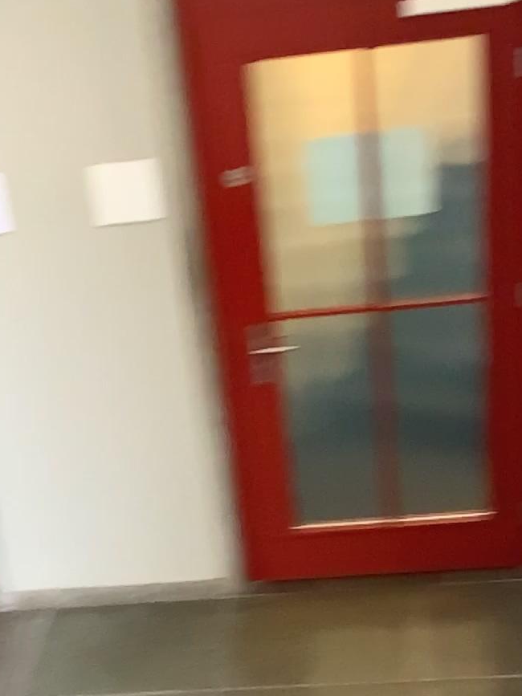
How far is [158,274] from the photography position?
14.8 ft

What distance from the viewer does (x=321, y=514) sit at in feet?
16.1

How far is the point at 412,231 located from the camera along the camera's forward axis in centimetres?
450

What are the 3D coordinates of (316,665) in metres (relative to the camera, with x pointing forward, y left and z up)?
(4.42, -0.19, -1.12)

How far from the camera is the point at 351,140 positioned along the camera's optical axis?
14.5ft

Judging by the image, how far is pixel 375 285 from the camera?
4.59m

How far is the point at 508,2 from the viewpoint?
165 inches

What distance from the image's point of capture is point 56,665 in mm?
4566

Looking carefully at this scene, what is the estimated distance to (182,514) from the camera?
4.86m

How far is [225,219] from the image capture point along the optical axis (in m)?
4.48
